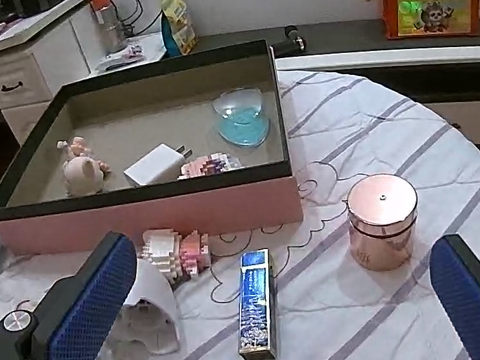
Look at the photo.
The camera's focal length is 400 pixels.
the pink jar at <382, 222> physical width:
4.2cm
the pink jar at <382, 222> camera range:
22.9cm
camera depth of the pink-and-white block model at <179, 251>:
27.5cm
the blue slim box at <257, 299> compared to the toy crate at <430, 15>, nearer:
the blue slim box
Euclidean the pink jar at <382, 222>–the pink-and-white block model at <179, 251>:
14.6cm
